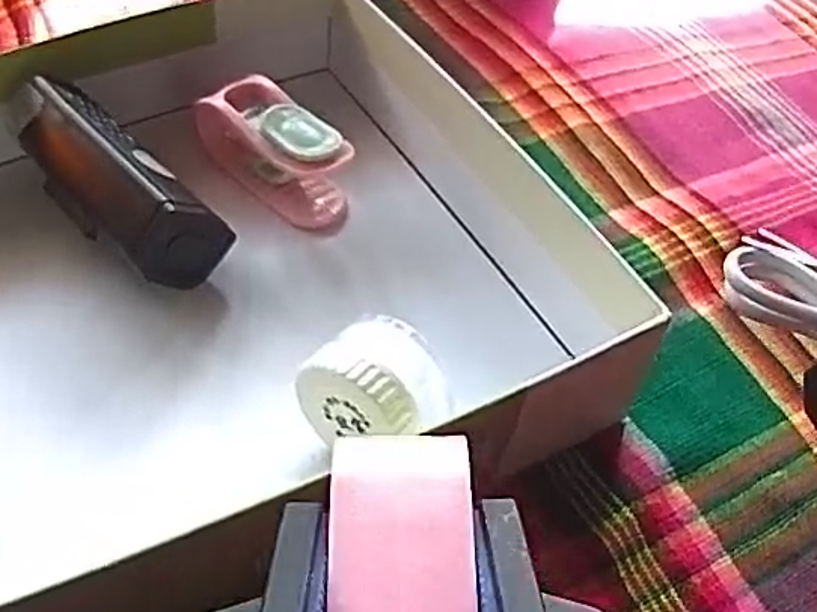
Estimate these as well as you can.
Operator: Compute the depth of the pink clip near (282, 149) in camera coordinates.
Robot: about 22.1 centimeters
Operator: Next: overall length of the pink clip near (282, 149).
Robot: about 4.5 centimeters
